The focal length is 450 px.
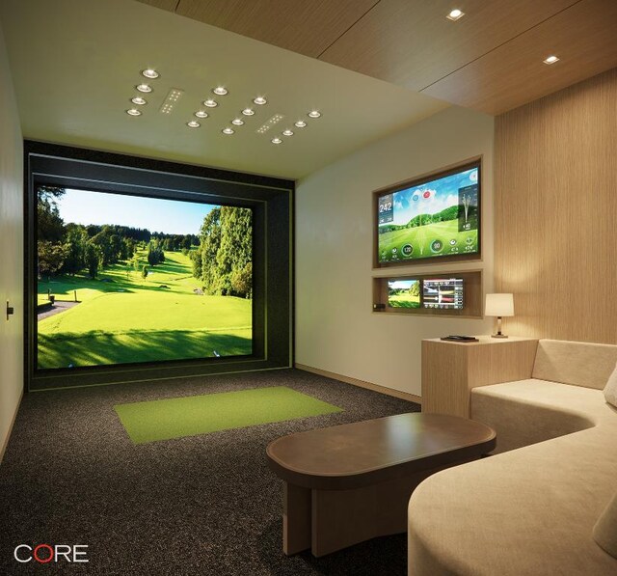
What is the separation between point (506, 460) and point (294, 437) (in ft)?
3.13

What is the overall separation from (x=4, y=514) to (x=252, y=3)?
9.92ft

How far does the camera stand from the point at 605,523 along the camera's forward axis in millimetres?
1118

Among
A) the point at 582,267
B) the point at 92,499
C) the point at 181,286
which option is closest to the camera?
the point at 92,499

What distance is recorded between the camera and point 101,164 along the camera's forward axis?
573cm

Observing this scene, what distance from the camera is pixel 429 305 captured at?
16.1 feet

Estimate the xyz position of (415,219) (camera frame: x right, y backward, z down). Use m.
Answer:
(1.19, -5.02, -0.76)

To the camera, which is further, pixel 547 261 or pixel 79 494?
pixel 547 261

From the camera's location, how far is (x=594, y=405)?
106 inches

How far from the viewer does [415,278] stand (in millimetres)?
5066

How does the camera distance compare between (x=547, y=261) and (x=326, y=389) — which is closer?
(x=547, y=261)

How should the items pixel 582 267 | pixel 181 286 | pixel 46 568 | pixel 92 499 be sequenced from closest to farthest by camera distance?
1. pixel 46 568
2. pixel 92 499
3. pixel 582 267
4. pixel 181 286

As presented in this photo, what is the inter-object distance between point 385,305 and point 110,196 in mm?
4216

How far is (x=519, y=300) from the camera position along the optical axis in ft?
12.7

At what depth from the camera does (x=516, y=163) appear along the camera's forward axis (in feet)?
12.8

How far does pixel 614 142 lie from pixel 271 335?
5241 mm

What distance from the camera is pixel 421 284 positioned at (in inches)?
197

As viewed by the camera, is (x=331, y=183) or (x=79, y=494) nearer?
(x=79, y=494)

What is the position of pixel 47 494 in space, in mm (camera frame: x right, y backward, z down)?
(-1477, -2572, 1169)

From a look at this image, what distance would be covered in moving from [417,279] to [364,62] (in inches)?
99.5

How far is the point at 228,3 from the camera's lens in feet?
8.25

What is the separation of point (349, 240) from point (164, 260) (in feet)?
9.67

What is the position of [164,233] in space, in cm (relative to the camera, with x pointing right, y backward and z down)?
(-222, -698, -83)
